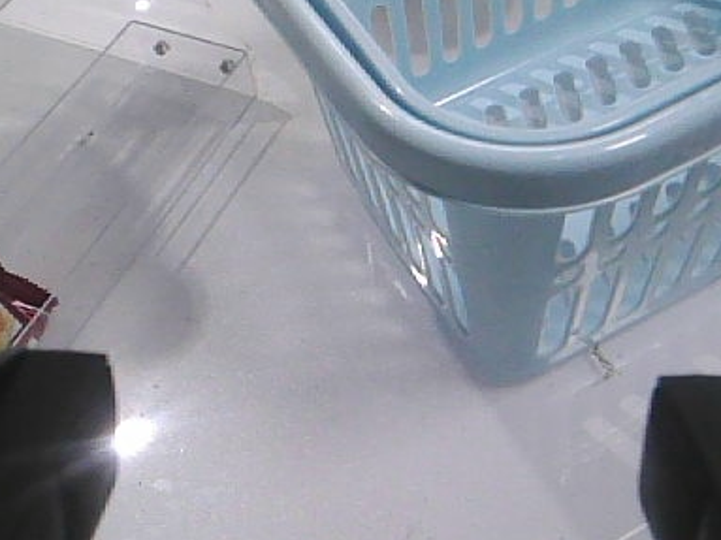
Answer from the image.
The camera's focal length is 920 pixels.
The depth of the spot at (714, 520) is 87 mm.
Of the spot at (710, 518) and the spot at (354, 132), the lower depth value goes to the spot at (710, 518).
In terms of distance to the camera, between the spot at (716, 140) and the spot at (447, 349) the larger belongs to the spot at (447, 349).
